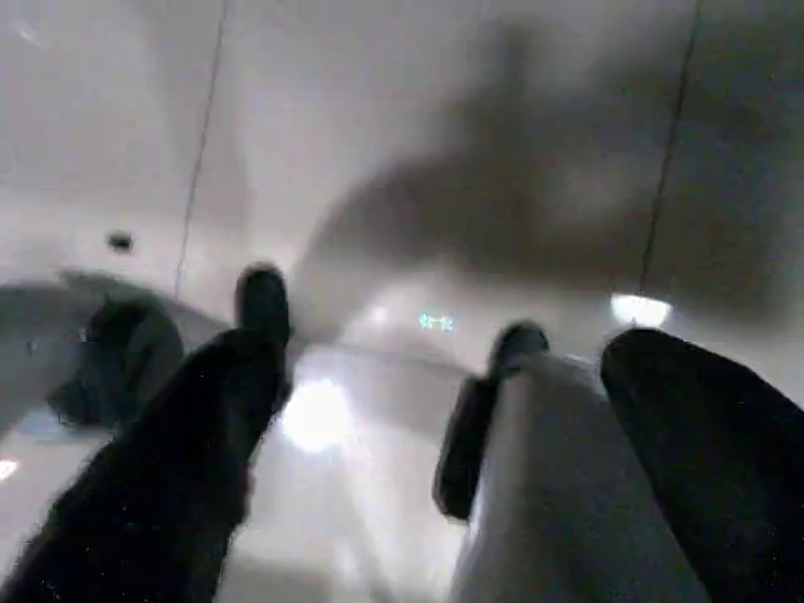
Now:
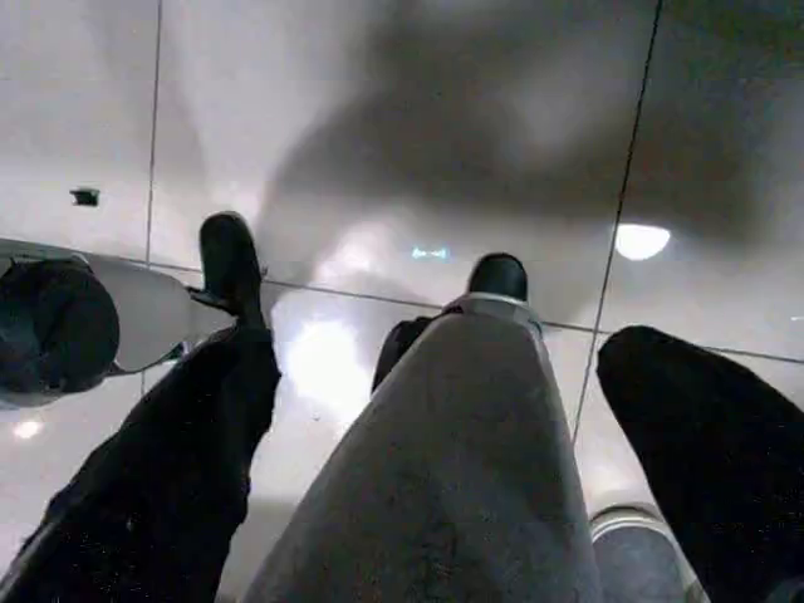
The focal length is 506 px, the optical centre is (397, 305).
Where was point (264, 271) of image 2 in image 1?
[293, 327]
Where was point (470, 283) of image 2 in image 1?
[498, 349]
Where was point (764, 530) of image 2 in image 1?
on the gripper
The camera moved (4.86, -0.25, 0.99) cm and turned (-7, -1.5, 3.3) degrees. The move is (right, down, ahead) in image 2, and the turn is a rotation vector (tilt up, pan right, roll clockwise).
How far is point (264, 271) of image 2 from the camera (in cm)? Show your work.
In image 1: (293, 327)
Lens distortion: small
With the camera's turn undone = (293, 327) rotated by (7, 1.5, -3.3) degrees = (306, 271)
Disparity in x = 306 − 264 = 42 px
Pixels from centre = 306 − 397 = -91 px
Depth = (focal length × move right − pixels from centre × move ahead) ÷ disparity = (506 × 4.86 − (-91) × 0.99) ÷ 42 = (2459.16 − (-90.09)) ÷ 42 = 2549.25 ÷ 42 = 60.7 cm
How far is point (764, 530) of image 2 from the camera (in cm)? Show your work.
In image 1: it moves with the camera, so can't triangulate
Depth ≈ 5.9 cm
